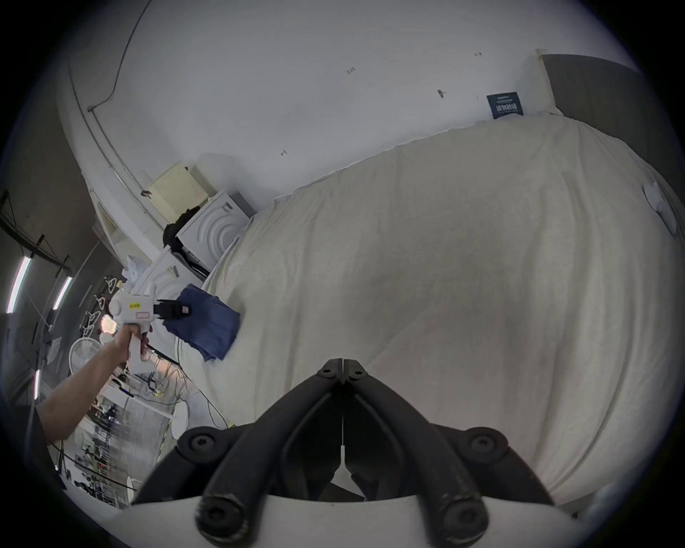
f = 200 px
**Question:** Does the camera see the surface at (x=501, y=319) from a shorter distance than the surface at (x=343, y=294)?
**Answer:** Yes.

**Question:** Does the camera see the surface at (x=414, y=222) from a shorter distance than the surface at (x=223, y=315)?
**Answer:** Yes.

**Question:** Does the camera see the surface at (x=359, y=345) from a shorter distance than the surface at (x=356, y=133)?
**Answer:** Yes.

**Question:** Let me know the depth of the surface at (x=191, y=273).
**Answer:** 109.3 cm.

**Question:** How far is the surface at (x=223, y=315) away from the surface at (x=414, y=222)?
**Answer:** 51.9 cm.

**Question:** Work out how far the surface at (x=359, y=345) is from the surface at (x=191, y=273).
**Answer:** 130.4 cm.

